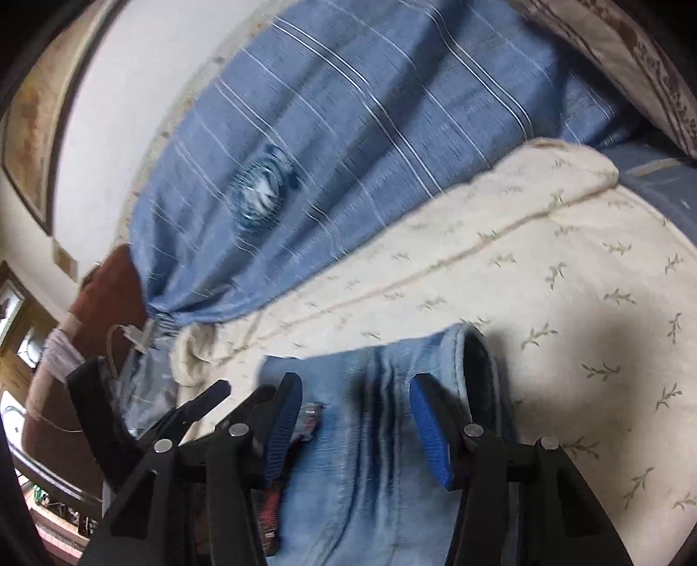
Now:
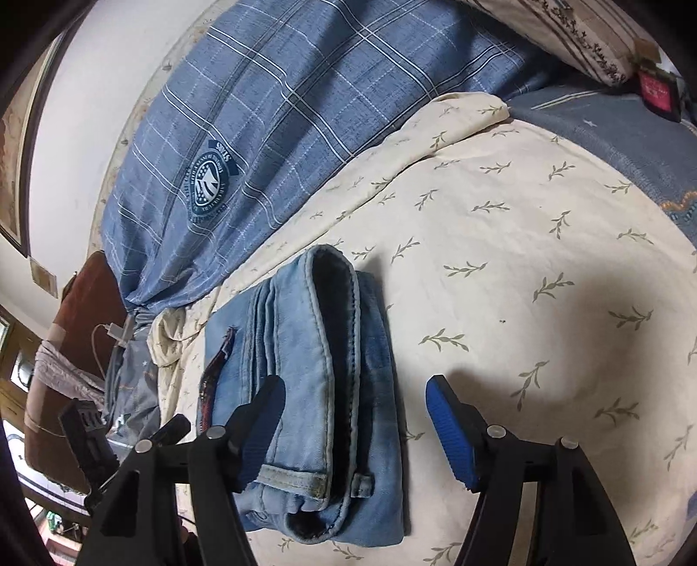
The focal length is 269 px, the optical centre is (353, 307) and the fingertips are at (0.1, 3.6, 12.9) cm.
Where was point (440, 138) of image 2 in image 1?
[559, 198]
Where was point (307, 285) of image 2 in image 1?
[456, 380]
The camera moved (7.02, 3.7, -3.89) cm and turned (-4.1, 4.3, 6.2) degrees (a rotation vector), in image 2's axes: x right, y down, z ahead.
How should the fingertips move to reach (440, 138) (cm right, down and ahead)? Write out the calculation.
Match in image 1: (559, 198)
Lens distortion: too large to triangulate
Depth ≈ 21.2 cm
Right of the camera ≈ 8.4 cm
Down from the camera ≈ -16.3 cm
Offset = (right, down, depth) - fingertips = (8.4, -16.3, 21.2) - (0.1, 3.6, 12.9) = (8.3, -19.9, 8.3) cm
Between the fingers? no
